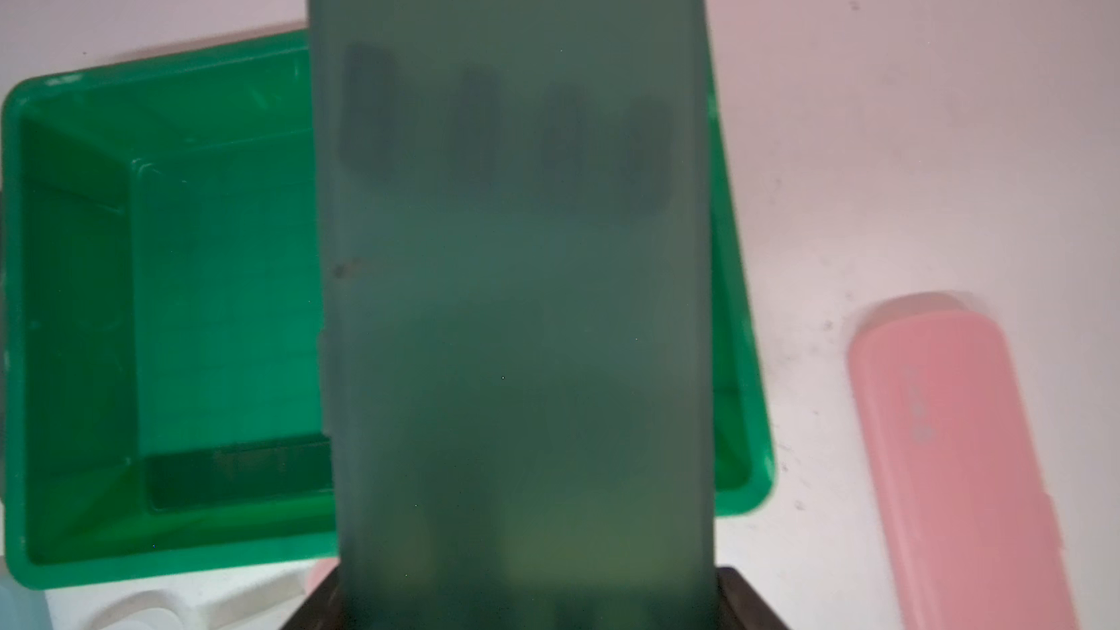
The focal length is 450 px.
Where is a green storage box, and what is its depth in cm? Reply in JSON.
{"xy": [170, 447], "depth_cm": 27.8}
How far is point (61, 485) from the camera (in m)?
0.246
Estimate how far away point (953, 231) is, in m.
0.273
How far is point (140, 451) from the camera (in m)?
0.279
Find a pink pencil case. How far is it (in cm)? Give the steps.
Pixel: (965, 509)
Edges: (889, 551), (1054, 514)
Apparent size = sqrt((1054 - 889)^2 + (551 - 514)^2) = 169 px
Physical size: about 9.4 cm
Distance = focal length * physical size / apparent size = 450 * 9.4 / 169 = 25.0 cm
